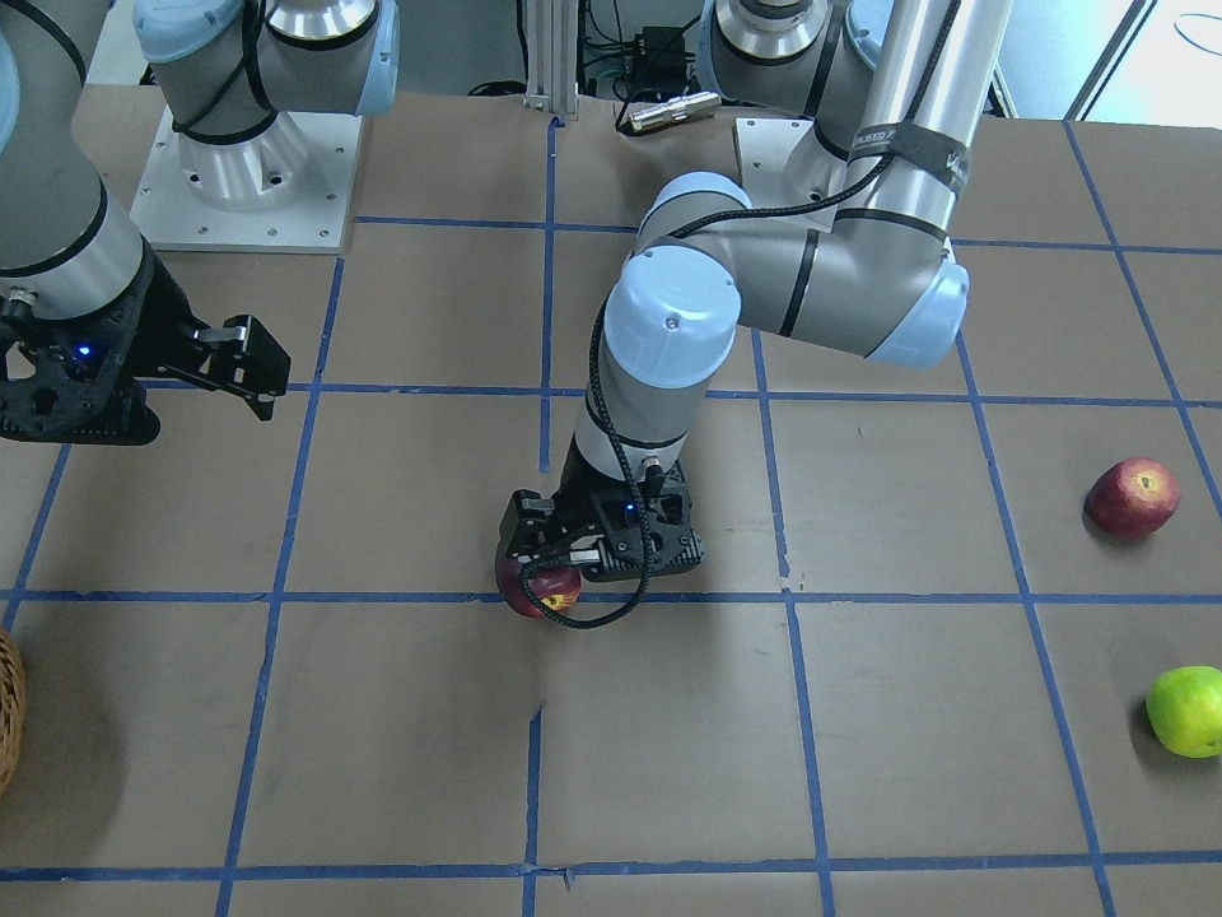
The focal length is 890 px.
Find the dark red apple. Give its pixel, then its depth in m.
(554, 589), 0.795 m
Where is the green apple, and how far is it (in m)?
(1197, 712), 0.758 m
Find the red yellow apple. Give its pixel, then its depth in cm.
(1133, 497), 86.9 cm
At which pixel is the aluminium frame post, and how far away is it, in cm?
(551, 24), 108.8 cm
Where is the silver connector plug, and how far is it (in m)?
(679, 107), 1.183 m
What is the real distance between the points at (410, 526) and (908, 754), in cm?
51.5
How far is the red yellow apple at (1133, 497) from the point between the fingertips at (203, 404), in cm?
84.0
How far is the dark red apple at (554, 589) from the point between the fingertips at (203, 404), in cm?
32.8
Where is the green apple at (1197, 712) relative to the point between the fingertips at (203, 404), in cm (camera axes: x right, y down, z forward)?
79.2, 25.5, 12.4
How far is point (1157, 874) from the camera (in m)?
0.75
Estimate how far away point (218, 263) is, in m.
1.04
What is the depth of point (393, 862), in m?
0.73
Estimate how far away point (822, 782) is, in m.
0.78
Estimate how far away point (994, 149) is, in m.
1.21
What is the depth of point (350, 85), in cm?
92.6
